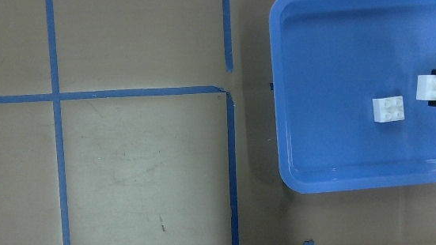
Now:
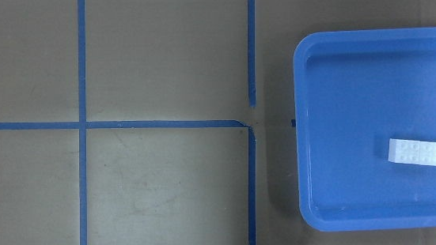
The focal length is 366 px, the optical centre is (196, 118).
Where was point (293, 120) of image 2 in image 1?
[271, 83]
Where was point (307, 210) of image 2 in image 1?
[287, 173]
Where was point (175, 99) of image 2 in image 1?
[150, 67]
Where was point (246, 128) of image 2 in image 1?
[224, 93]
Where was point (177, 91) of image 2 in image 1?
[152, 57]
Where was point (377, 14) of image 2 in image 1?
out of view
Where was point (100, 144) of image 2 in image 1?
[76, 115]
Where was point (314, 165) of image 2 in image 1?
[294, 128]
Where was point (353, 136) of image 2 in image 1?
[332, 97]
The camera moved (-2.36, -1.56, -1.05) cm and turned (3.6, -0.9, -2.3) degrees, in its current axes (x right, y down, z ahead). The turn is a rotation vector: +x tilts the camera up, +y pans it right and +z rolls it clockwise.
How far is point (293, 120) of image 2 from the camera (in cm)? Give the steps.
Same point in image 1: (271, 83)
Lens distortion: small
With the camera's turn undone = (271, 83) rotated by (-3.6, 0.9, 2.3) degrees = (278, 109)
Disparity in x = 278 − 293 = -15 px
Pixels from centre = 278 − 196 = 82 px
Depth = (focal length × move right − pixels from centre × move ahead) / disparity = (366 × (-2.36) − 82 × (-1.05)) / (-15) = (-863.76 − (-86.1)) / (-15) = -777.66 / (-15) = 51.8 cm
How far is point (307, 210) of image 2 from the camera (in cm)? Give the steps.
Same point in image 1: (287, 173)
Lens distortion: small
With the camera's turn undone = (287, 173) rotated by (-3.6, 0.9, 2.3) degrees = (291, 201)
Disparity in x = 291 − 307 = -16 px
Pixels from centre = 291 − 196 = 95 px
Depth = (focal length × move right − pixels from centre × move ahead) / disparity = (366 × (-2.36) − 95 × (-1.05)) / (-16) = (-863.76 − (-99.75)) / (-16) = -764.01 / (-16) = 47.8 cm
